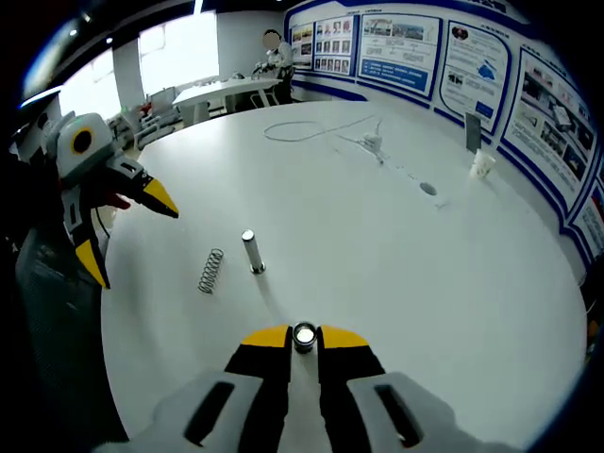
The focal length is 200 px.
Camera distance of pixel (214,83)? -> 2174 mm
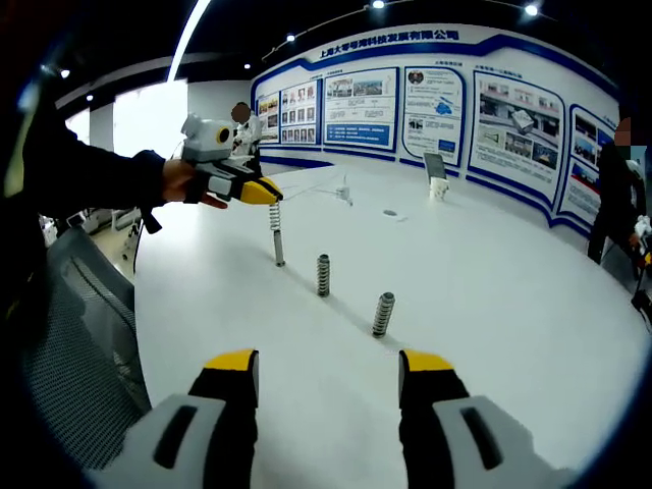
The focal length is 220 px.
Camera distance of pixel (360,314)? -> 249 mm
